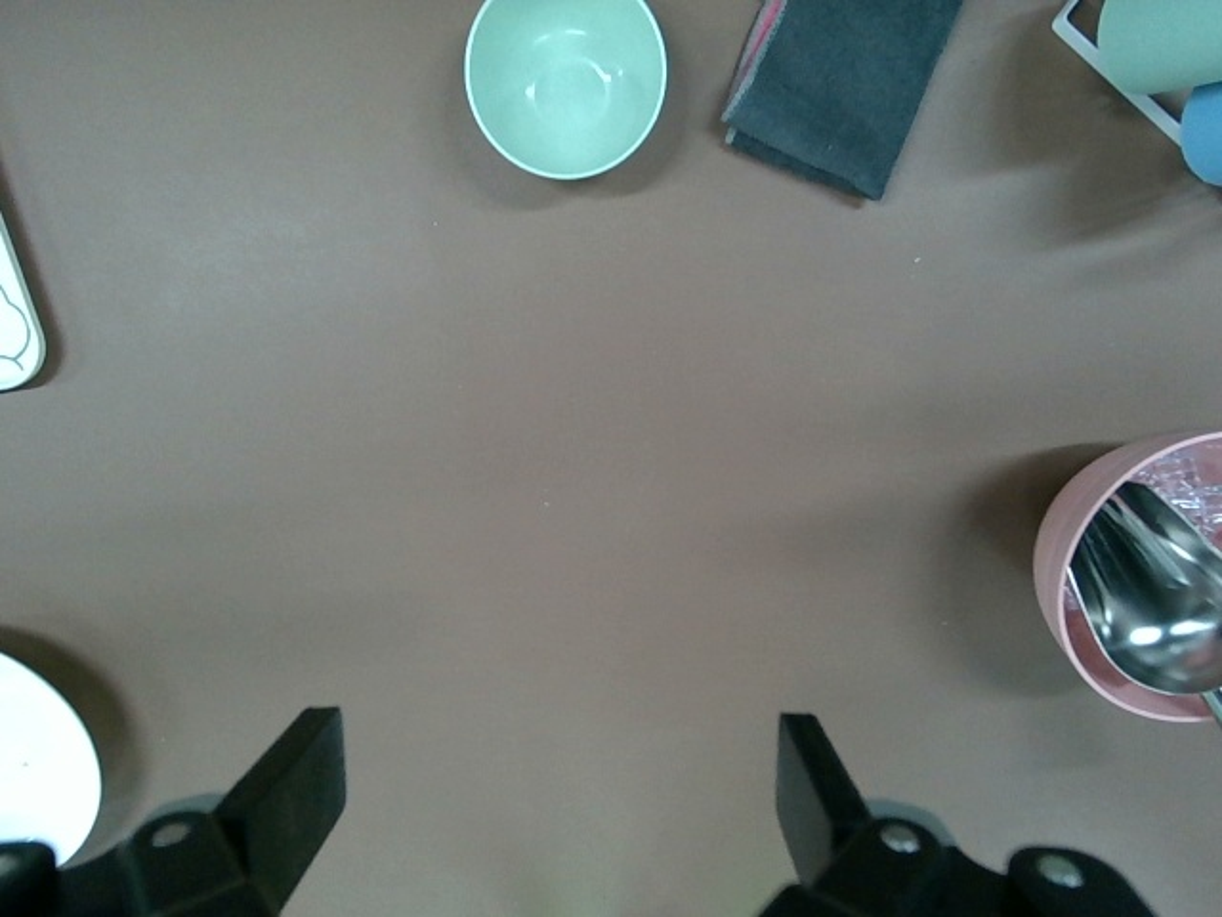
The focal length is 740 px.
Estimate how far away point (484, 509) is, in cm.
55.4
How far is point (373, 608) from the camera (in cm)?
57.3
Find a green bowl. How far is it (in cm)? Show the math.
Position in the image: (566, 75)
Endpoints: (466, 89), (663, 89)
Size in pixels = 663 - 466 = 197 px
Physical size ≈ 11.9 cm
Depth = focal length · physical size / size in pixels = 740 · 11.9 / 197 = 44.7 cm
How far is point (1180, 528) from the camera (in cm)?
49.0
